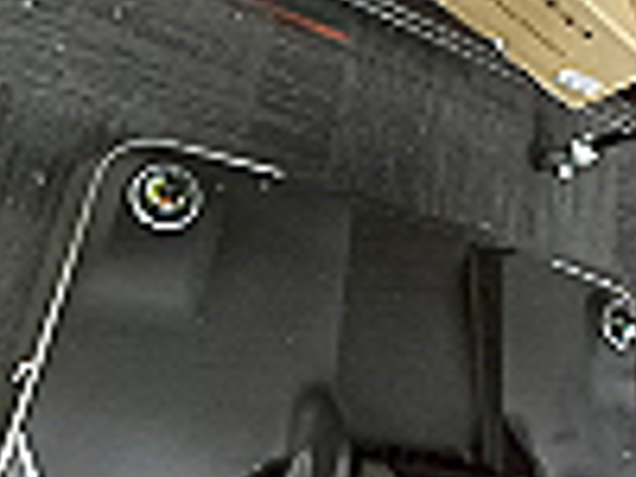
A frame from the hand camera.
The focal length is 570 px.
please estimate depth for pixel column 124, row 416
Report lengths in meters.
Approx. 0.434 meters
Tell me the distance between pixel column 442, row 181 and pixel column 124, row 416. Report lengths in meters.
Approx. 0.653 meters
Is it more than 0.24 meters from the camera to pixel column 365, row 454?
Yes
What depth does the camera see pixel column 219, row 124 at, in meters?
Approx. 0.811 meters
Which is at less depth: pixel column 41, row 66 or pixel column 327, row 352?
Pixel column 327, row 352
